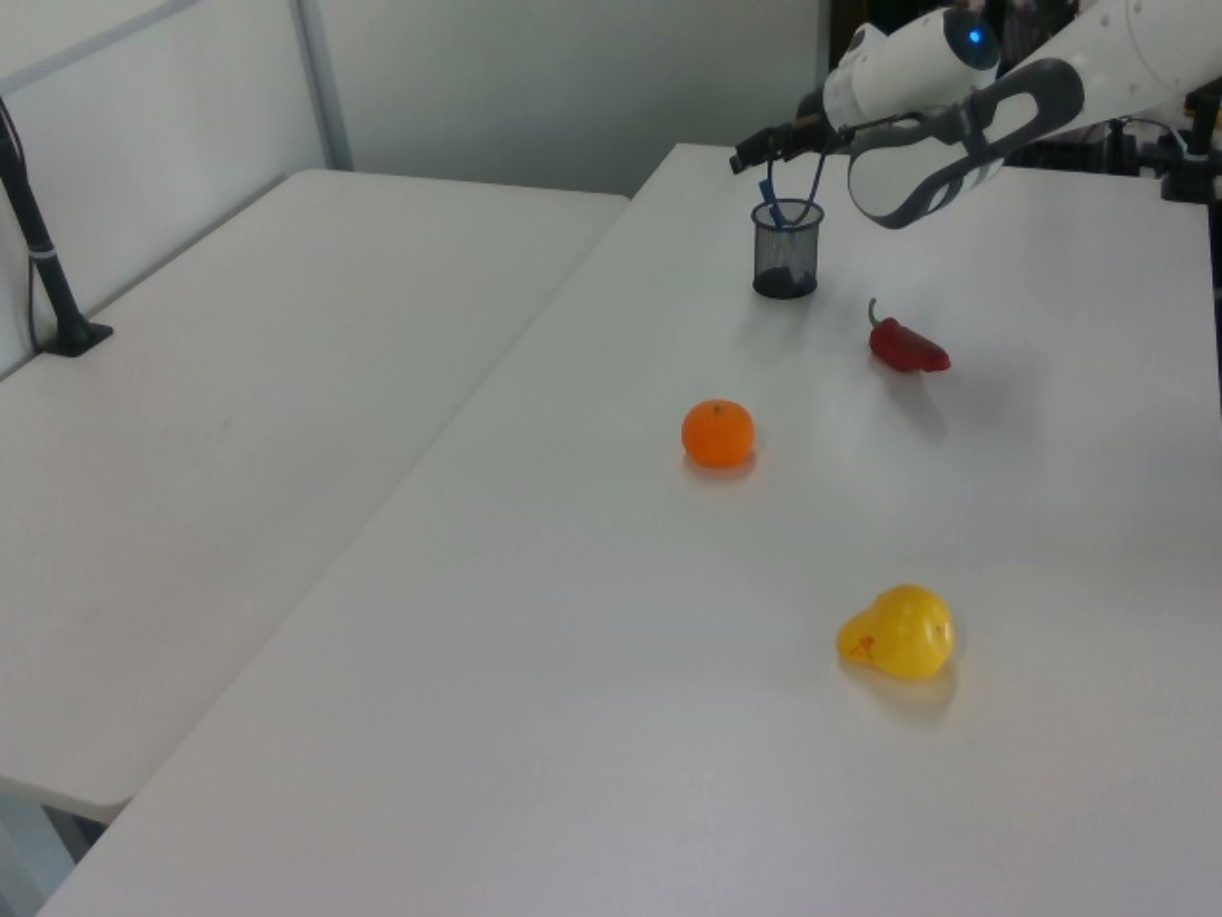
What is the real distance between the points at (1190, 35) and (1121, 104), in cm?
8.1
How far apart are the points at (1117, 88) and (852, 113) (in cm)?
30.9
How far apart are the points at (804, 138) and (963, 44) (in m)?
0.228
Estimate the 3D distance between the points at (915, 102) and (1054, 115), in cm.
19.8
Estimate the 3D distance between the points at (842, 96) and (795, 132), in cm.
9.3
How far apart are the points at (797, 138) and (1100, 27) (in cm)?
39.9
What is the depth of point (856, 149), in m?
1.174
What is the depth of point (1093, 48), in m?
0.984
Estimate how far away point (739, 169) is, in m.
1.408
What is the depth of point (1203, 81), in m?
0.964
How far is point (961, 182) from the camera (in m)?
1.167
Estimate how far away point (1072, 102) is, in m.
1.001
